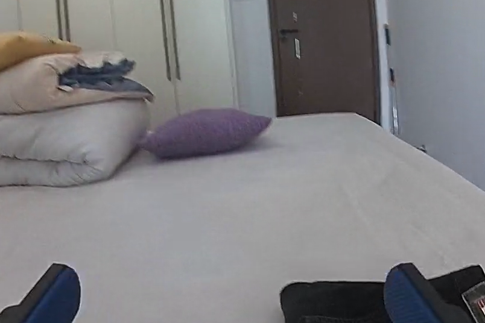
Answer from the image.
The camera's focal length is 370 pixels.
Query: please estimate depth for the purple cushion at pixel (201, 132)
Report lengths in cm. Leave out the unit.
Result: 118.4
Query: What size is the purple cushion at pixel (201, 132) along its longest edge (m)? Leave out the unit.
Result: 0.416
